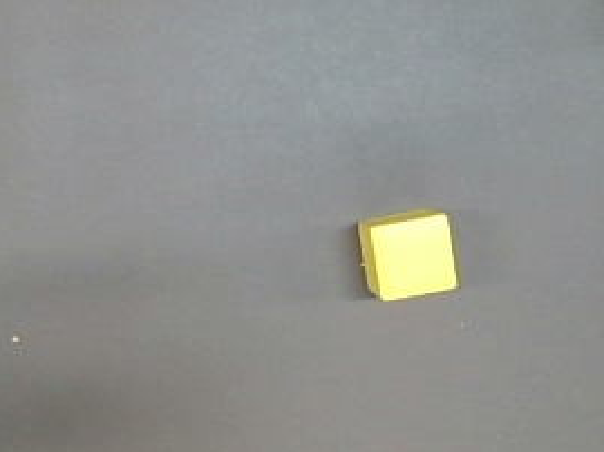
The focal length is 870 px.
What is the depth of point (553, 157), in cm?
58.8
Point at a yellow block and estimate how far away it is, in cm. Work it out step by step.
Location: (408, 260)
Edge pixels: (362, 261), (451, 247)
Span in the image = sqrt((451 - 362)^2 + (261 - 247)^2) = 90 px
Physical span: about 5.6 cm
Depth = focal length * physical span / span in the image = 870 * 5.6 / 90 = 54.1 cm
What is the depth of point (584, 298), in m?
0.60
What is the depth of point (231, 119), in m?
0.59
